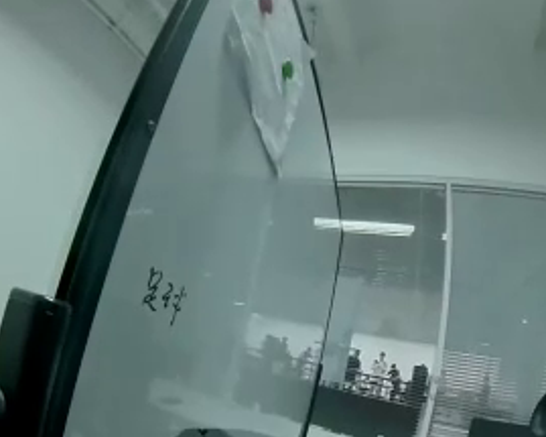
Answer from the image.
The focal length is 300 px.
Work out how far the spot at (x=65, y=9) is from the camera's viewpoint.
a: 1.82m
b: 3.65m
a: 1.82m
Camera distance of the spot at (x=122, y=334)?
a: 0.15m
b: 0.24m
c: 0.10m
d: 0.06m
a: 0.15m
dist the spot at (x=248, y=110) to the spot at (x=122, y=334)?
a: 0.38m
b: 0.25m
b: 0.25m
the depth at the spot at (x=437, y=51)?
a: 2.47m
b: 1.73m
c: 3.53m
a: 2.47m
